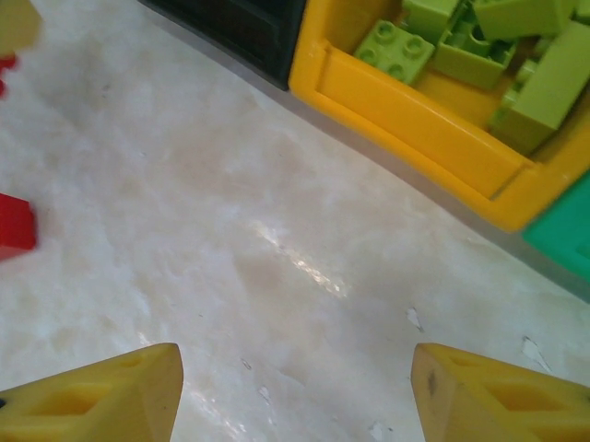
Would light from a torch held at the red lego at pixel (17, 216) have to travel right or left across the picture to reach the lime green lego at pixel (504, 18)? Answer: right
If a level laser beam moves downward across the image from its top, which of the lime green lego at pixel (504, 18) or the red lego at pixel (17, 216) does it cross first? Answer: the lime green lego
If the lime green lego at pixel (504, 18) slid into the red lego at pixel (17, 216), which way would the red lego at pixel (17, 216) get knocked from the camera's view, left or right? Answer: left
